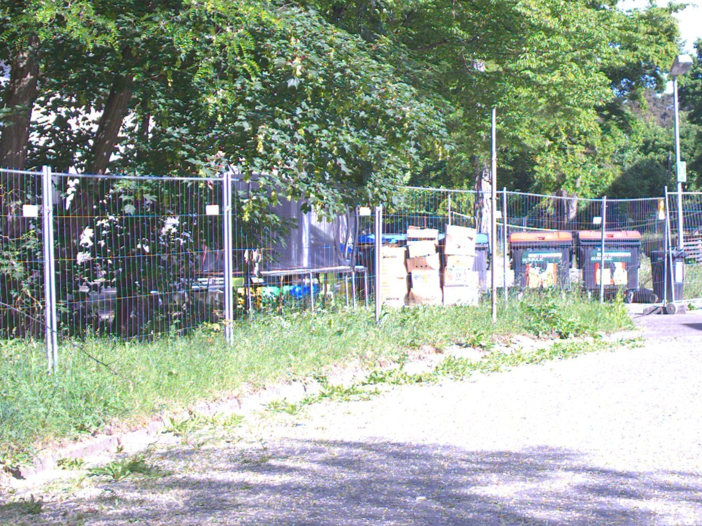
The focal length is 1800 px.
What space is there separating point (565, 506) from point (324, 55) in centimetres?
904

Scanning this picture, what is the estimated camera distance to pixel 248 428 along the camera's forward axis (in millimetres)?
13572

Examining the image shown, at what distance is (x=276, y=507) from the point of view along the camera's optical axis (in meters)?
9.88

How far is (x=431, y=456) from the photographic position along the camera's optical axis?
39.4 feet

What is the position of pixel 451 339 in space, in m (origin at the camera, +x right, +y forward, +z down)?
(1.15, 20.57, 0.87)

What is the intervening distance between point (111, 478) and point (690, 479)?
3.58 metres

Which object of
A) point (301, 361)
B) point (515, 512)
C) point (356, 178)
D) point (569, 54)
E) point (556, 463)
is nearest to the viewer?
point (515, 512)

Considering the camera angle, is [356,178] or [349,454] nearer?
[349,454]

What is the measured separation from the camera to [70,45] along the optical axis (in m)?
19.3

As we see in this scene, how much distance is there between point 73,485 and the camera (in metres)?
11.2

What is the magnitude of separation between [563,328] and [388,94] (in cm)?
608

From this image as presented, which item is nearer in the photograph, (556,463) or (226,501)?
(226,501)

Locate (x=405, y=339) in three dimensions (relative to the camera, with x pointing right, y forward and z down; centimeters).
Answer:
(60, 1989, 84)

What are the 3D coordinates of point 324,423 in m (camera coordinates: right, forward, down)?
(-0.22, 14.33, 1.27)

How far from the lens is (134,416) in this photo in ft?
44.5

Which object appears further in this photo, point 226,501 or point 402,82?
point 402,82

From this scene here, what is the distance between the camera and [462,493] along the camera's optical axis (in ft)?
34.0

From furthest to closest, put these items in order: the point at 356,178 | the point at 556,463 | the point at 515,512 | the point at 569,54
the point at 569,54
the point at 356,178
the point at 556,463
the point at 515,512

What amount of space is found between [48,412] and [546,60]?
69.0ft

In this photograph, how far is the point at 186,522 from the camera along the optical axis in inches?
373

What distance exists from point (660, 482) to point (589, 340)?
12888mm

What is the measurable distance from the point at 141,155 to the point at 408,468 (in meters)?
11.7

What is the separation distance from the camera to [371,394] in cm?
1646
